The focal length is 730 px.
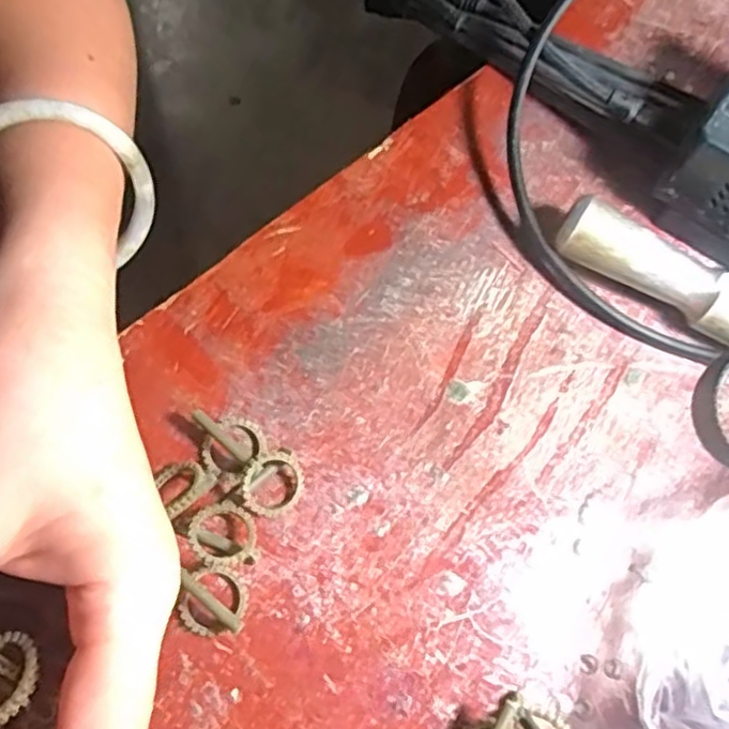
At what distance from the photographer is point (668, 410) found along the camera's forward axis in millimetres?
277

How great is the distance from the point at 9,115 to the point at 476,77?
0.631 ft

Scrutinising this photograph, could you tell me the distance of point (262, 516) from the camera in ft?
0.806

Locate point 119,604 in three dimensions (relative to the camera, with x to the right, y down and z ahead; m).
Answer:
(-0.056, 0.055, 0.163)

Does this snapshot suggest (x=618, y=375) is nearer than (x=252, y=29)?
Yes

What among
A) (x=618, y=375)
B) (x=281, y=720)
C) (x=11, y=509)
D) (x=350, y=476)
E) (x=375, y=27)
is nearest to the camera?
(x=11, y=509)

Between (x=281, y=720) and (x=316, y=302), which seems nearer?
(x=281, y=720)

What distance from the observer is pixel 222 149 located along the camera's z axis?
1.280m

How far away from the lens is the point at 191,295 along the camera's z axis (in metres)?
0.276

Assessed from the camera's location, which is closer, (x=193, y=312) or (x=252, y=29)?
(x=193, y=312)

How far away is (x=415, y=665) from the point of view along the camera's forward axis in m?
0.235

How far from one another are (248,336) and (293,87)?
1137 mm

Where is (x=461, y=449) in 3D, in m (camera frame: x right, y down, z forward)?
(0.034, 0.030, 0.263)

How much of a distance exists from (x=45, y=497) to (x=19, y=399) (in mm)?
23

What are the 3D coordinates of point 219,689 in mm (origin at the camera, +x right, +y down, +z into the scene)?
(-46, 103, 226)

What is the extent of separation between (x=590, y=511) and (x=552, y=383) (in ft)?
0.157

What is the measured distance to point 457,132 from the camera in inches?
12.34

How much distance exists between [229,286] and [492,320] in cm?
10.1

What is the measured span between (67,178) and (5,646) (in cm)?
13.5

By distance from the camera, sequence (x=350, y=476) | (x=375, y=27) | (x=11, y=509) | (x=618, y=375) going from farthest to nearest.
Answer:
(x=375, y=27) → (x=618, y=375) → (x=350, y=476) → (x=11, y=509)

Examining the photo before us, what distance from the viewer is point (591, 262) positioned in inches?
11.17

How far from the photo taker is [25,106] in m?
0.234

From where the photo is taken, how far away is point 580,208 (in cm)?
27.8
